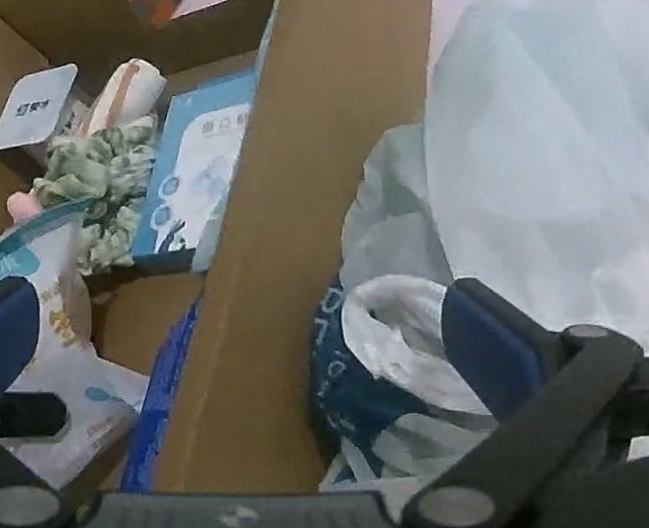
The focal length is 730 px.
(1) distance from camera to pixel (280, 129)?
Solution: 26.5 cm
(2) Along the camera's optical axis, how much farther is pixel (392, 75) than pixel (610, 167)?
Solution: 14.6 cm
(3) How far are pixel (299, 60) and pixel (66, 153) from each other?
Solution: 20.8 cm
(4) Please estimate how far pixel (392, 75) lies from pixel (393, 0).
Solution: 4.9 cm
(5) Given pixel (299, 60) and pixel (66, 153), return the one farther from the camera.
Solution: Pixel (66, 153)
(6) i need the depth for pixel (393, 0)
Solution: 36.4 cm
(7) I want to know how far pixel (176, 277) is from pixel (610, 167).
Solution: 25.0 cm
